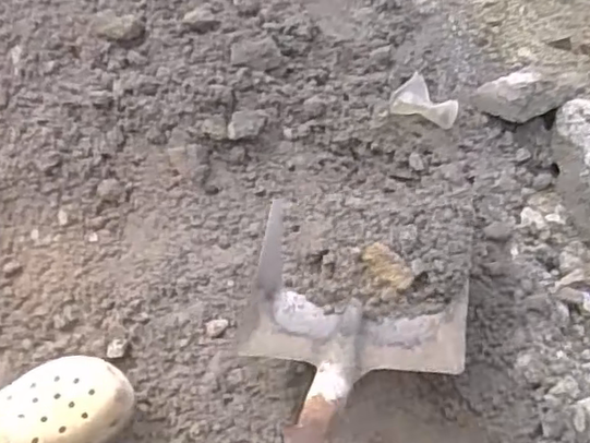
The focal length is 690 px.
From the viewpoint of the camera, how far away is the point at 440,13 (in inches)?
43.98

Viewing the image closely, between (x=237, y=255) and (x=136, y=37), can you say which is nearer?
(x=237, y=255)

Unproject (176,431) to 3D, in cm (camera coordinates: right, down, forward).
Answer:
(-13.2, 23.3, 77.0)

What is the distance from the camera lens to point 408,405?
0.788 meters

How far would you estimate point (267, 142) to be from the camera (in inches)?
37.80

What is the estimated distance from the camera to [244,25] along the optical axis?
103.0 centimetres

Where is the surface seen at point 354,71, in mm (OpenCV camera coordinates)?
(90, -224, 1034)

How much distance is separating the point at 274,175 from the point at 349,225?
206 millimetres

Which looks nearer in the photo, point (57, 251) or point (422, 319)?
point (422, 319)

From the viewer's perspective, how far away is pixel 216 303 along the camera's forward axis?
846 mm

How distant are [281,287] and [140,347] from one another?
0.609ft

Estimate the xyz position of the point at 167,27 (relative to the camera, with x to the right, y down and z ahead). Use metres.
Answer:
(-0.188, -0.285, 1.027)

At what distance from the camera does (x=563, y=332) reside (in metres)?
0.803

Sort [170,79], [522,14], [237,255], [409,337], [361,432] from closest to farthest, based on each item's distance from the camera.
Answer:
[409,337] → [361,432] → [237,255] → [170,79] → [522,14]

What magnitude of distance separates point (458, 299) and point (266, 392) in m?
0.245

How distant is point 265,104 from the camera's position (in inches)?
37.94

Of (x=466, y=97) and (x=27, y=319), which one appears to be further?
(x=466, y=97)

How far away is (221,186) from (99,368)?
30.6 centimetres

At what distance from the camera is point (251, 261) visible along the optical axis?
2.871 feet

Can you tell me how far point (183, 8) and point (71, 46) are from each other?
0.177 metres

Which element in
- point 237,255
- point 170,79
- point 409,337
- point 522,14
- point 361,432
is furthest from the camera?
point 522,14

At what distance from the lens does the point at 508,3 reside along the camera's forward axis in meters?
1.150

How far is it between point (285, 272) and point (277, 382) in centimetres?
12.7
